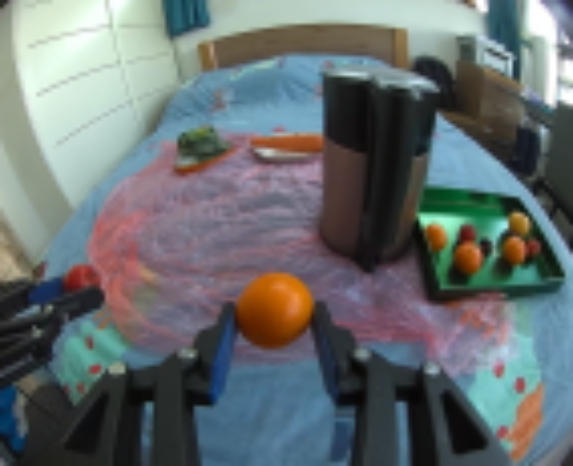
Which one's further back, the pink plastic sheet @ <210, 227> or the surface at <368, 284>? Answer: the pink plastic sheet @ <210, 227>
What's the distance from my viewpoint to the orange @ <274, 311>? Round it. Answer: 4 in
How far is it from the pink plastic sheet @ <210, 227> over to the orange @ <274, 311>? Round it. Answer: 13 in
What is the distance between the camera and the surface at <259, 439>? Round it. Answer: 6 in
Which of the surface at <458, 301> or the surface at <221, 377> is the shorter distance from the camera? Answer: the surface at <221, 377>
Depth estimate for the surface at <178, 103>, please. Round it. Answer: 45 in
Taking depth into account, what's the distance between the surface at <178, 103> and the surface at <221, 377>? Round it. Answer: 58 in
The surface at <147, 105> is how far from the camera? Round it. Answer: 51 in
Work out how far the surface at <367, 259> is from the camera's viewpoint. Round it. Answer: 12 in
